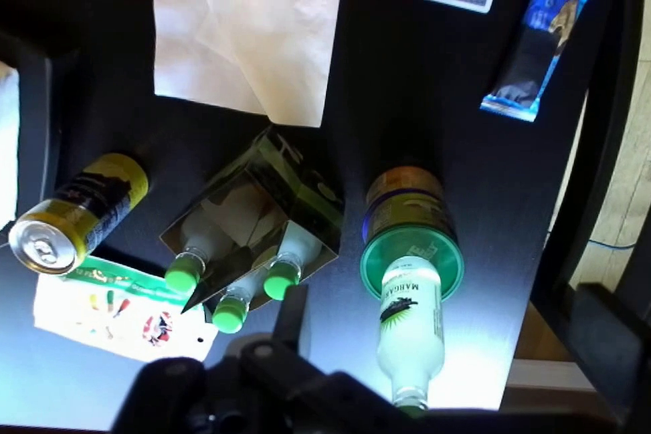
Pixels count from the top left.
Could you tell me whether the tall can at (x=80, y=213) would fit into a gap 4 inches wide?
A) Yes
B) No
A) Yes
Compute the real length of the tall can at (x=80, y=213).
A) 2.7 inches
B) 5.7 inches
B) 5.7 inches
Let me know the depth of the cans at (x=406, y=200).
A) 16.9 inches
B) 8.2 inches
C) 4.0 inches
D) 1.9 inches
A) 16.9 inches
